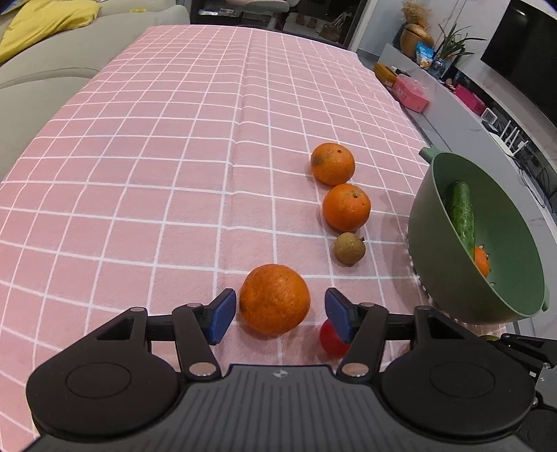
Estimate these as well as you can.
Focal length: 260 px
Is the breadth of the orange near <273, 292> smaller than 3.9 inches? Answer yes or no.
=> Yes.
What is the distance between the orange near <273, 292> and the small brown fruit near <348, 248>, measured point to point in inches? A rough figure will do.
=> 3 inches.
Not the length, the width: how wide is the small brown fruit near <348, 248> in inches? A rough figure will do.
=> 1 inch.
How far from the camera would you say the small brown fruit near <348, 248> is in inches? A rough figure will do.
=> 8 inches.
